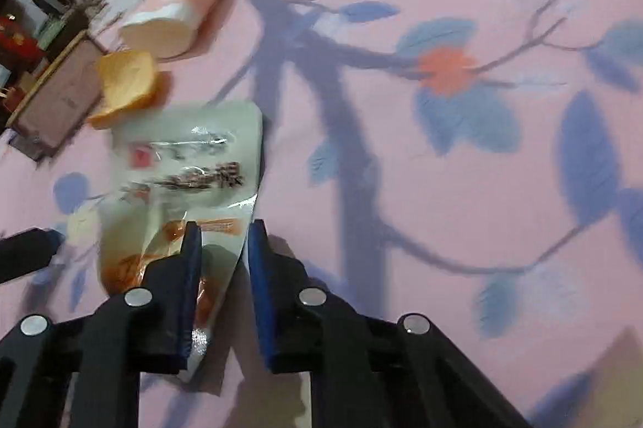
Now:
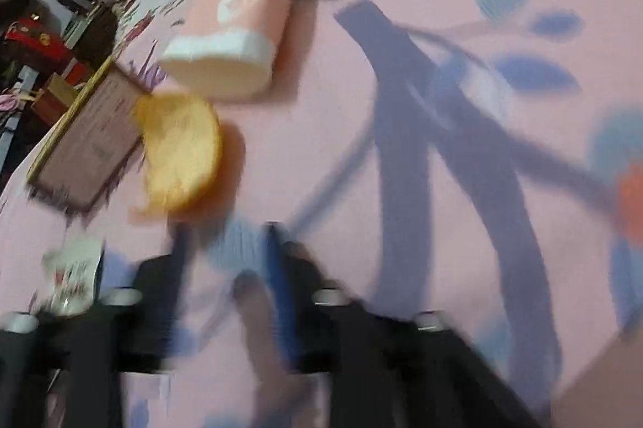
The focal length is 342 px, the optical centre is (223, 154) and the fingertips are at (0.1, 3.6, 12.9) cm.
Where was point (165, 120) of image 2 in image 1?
[120, 71]
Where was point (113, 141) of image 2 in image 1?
[79, 95]
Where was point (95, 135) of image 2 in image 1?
[65, 90]
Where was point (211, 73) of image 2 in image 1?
[155, 36]
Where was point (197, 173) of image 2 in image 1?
[137, 93]
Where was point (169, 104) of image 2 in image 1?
[125, 58]
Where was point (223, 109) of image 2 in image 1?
[162, 63]
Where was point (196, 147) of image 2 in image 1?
[139, 82]
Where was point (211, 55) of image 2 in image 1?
[155, 19]
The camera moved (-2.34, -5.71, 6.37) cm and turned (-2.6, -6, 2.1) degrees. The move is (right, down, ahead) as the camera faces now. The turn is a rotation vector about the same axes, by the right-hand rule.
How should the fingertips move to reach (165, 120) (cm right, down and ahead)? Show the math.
Match in image 1: (120, 71)
Lens distortion: too large to triangulate
Depth by eye ≈ 19.9 cm
Right of the camera = (x - centre x) · depth / focal length = (165 - 223) · 19.9 / 342 = -3.4 cm
Down from the camera = (y - centre y) · depth / focal length = (120 - 154) · 19.9 / 342 = -2.0 cm
From the fingertips = (right, down, depth) - fingertips = (-3.4, -2.0, 19.9) - (0.1, 3.6, 12.9) = (-3.5, -5.6, 7.0) cm
Between the fingers? no
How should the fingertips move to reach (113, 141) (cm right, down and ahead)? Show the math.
Match in image 1: (79, 95)
Lens distortion: too large to triangulate
Depth by eye ≈ 25.5 cm
Right of the camera ≈ -8.5 cm
Down from the camera ≈ -1.1 cm
From the fingertips = (right, down, depth) - fingertips = (-8.5, -1.1, 25.5) - (0.1, 3.6, 12.9) = (-8.6, -4.7, 12.6) cm
Between the fingers? no
